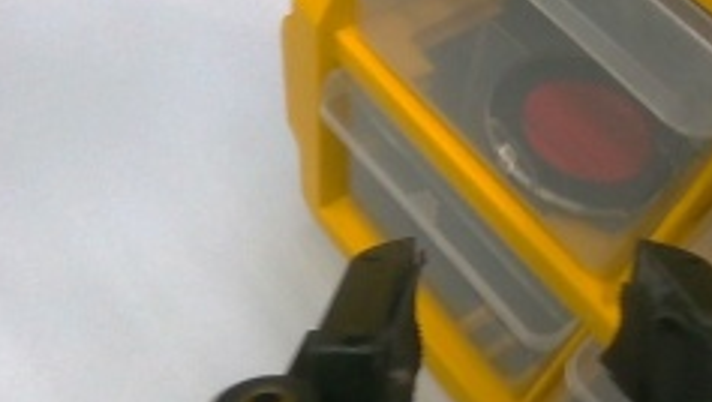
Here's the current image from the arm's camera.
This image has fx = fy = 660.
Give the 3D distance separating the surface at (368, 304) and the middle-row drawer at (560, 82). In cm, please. around 8.7 cm
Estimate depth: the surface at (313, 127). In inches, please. around 9.9 in
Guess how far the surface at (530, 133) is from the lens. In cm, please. around 16.2 cm
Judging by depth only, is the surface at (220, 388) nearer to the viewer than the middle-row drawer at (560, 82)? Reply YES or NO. NO
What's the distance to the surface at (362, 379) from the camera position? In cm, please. around 7.3 cm
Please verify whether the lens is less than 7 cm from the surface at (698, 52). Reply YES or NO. NO
